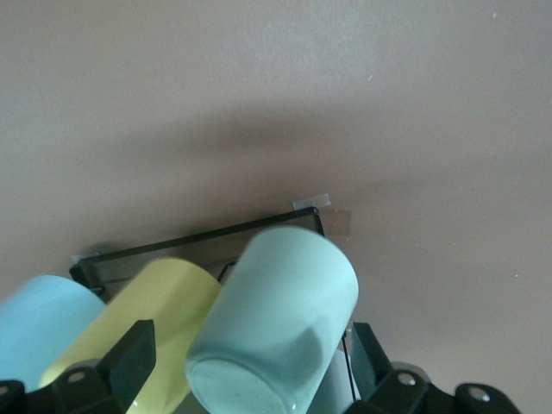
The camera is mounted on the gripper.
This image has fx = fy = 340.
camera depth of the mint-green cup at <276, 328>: 0.15 metres
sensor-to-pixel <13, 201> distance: 0.28 metres
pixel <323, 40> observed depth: 0.23 metres
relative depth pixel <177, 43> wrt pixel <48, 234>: -0.06 metres
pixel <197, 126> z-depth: 0.26 metres
